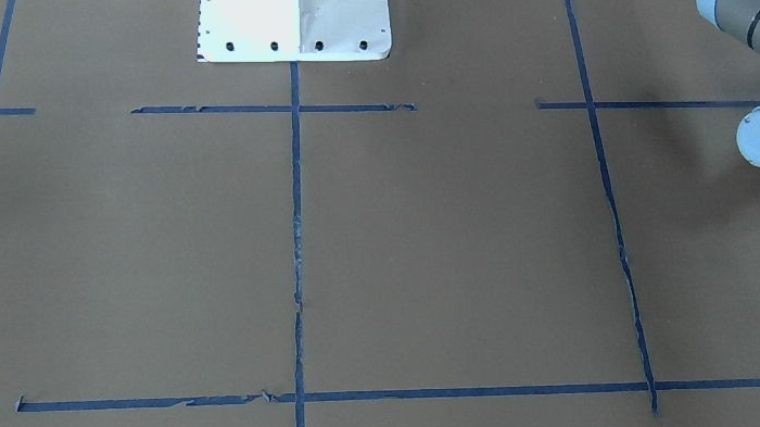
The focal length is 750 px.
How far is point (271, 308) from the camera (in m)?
0.881
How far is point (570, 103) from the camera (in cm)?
102.1
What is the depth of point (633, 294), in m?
0.912
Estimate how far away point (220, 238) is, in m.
0.914
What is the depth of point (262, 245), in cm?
91.7
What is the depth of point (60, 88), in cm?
99.4
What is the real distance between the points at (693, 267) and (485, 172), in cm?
28.2
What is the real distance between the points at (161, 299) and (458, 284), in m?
0.353
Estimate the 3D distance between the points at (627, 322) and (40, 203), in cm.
72.4
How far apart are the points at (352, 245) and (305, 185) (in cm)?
10.6
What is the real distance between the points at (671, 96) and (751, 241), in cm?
23.4
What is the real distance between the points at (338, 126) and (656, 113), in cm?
43.4
